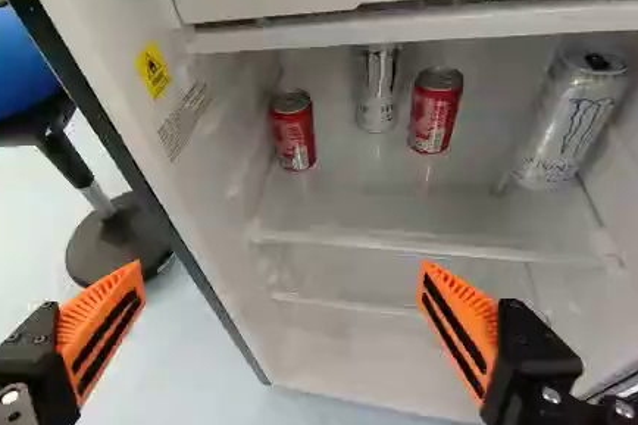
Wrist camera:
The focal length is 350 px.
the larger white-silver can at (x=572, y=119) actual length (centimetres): 14.7
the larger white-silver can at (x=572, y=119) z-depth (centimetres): 33.8
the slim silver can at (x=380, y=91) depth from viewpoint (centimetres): 47.7
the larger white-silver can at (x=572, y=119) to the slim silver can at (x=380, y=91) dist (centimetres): 21.4
